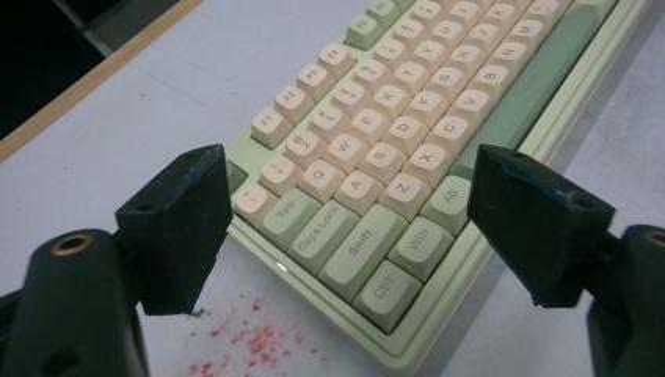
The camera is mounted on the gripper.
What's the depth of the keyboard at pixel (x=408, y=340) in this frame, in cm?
I'd say 12 cm.
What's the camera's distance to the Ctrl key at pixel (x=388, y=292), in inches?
Maybe 5 in.
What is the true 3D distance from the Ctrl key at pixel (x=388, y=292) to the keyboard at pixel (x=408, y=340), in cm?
Somewhere around 2 cm.
